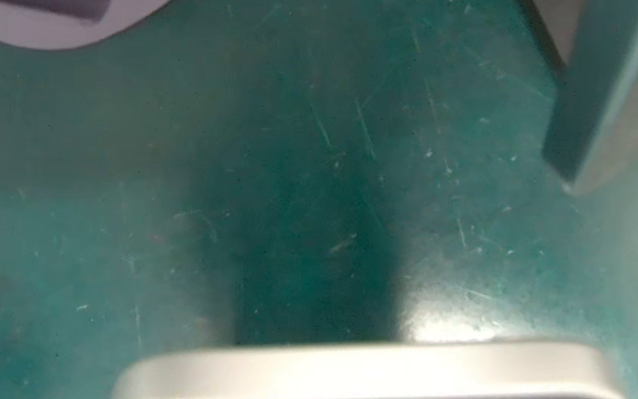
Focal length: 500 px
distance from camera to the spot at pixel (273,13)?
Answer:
0.133 meters
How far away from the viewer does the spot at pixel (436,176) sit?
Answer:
0.149 meters
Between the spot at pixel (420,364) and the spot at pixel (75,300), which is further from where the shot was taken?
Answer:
the spot at pixel (75,300)
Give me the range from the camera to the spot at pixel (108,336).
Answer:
0.152 meters
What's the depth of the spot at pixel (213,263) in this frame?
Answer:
0.150 meters
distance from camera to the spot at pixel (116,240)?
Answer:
0.146 meters
